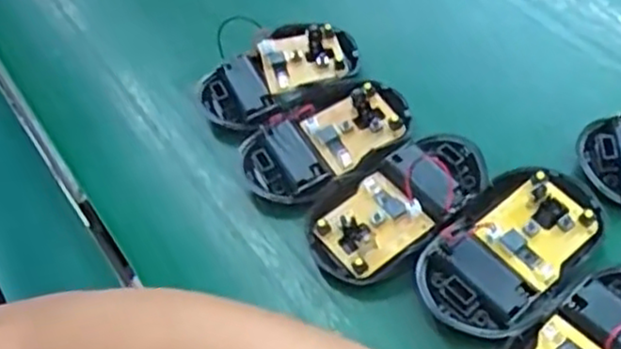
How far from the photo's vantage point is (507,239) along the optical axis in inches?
12.48

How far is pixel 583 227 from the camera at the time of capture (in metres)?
0.32

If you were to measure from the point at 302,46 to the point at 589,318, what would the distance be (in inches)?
9.21

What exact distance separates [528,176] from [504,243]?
0.129ft

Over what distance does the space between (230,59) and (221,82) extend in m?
0.02

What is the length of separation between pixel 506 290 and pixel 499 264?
0.01 m

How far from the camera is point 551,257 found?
310mm

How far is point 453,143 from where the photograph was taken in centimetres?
35.7

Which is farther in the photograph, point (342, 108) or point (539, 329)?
point (342, 108)

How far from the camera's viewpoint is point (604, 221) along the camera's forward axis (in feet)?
1.03

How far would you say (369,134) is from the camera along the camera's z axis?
1.248ft

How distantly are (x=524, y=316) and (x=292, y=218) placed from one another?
131mm

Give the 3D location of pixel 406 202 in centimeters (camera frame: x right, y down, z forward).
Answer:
(4.8, 1.4, 34.4)

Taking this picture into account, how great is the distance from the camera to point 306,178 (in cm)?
36.7

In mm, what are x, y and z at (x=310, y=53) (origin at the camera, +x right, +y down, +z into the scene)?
(1, -72, 427)

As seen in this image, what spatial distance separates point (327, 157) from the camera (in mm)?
377

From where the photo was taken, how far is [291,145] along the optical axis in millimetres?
382

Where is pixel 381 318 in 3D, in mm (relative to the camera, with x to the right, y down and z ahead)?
(34, 69, 329)

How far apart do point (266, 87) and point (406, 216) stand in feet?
0.40
